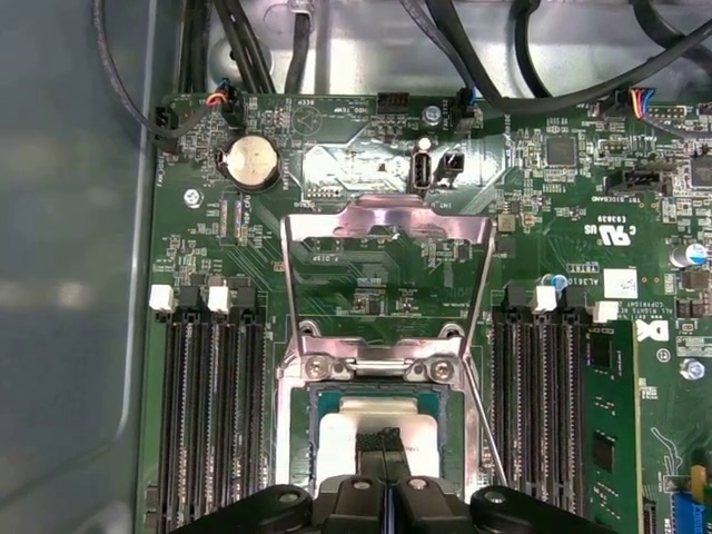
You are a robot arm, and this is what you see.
* **the spot at column 366, row 393 depth from viewpoint:** 162 mm
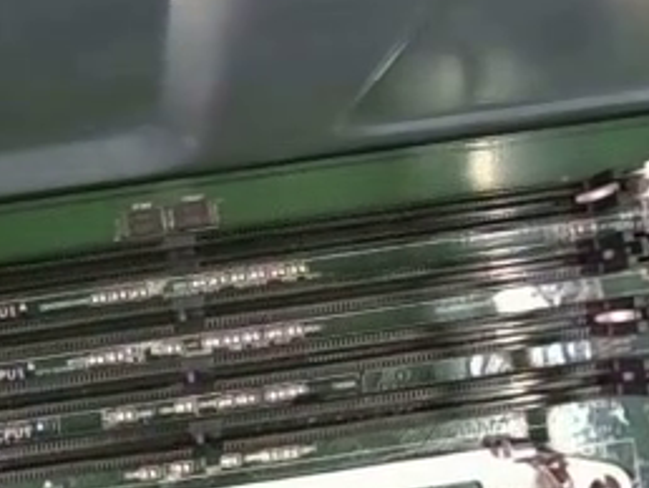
* **the spot at column 240, row 1 depth from viewpoint:** 105 mm
